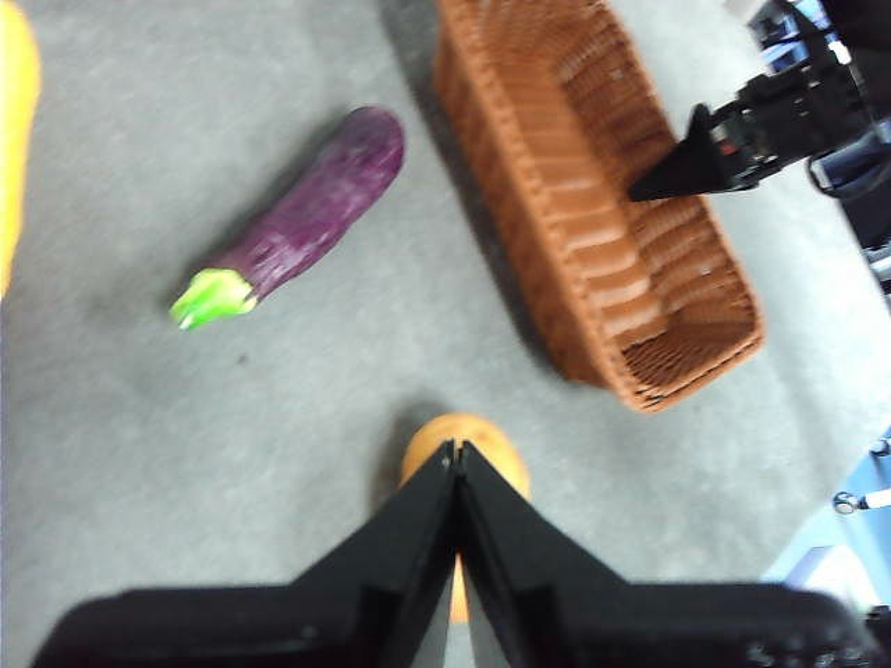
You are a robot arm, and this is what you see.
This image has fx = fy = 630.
Input: Output the position of the purple eggplant relative to the camera: x, y, z in inches, axes x right, y up, z backward.
Output: (-1.9, 3.4, -12.5)
